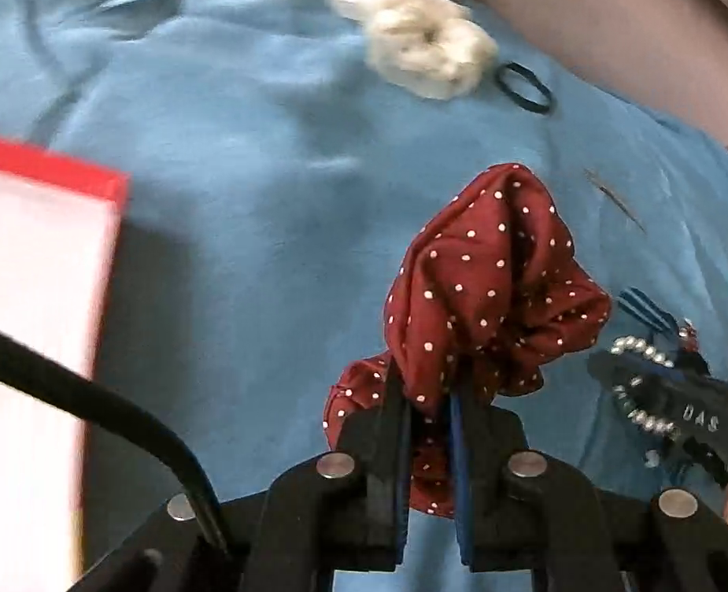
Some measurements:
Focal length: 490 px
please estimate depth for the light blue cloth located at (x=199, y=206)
around 205 mm
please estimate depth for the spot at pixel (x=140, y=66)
around 219 mm
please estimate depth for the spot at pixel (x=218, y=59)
around 242 mm
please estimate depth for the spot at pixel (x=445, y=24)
around 298 mm
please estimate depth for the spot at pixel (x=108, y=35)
around 215 mm
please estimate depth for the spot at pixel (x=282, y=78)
around 250 mm
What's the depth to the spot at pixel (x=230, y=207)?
around 210 mm
